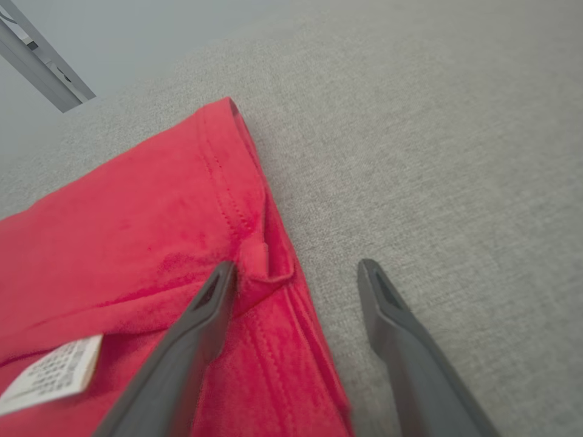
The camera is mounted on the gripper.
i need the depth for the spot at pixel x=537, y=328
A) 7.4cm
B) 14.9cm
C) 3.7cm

A)

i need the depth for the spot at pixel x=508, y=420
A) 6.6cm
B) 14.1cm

A)

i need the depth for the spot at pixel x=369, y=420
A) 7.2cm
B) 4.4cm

A)

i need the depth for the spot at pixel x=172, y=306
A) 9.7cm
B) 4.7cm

A)

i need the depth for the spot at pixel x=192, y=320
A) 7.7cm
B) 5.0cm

A)

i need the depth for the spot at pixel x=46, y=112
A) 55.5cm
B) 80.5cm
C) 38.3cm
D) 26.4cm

A)

